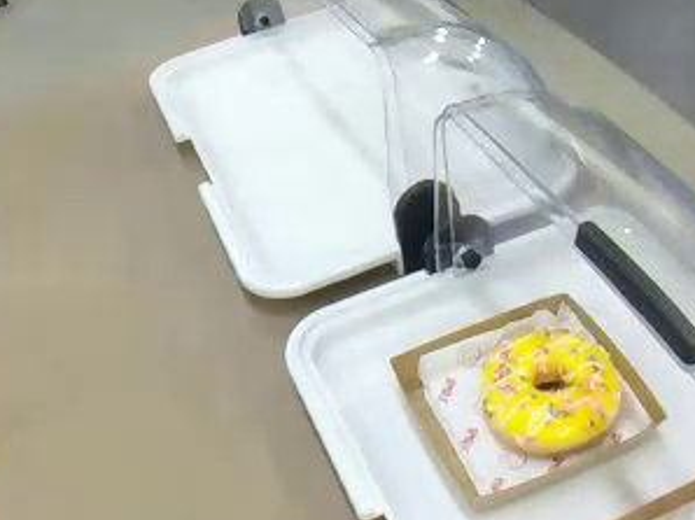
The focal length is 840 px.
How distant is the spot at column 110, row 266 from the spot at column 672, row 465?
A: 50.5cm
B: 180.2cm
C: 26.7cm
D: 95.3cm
A: 50.5cm

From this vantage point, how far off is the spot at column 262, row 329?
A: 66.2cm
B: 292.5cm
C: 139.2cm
A: 66.2cm

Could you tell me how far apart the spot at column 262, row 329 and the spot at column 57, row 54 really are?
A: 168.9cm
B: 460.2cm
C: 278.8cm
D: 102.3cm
C: 278.8cm

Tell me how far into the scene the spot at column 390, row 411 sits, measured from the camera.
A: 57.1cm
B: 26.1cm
A: 57.1cm

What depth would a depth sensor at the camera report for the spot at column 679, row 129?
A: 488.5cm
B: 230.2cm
B: 230.2cm

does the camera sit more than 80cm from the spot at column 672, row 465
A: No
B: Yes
A: No

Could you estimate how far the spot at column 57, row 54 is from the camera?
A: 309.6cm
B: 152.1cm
A: 309.6cm

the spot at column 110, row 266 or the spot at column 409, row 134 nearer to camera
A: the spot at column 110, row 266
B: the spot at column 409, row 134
B: the spot at column 409, row 134

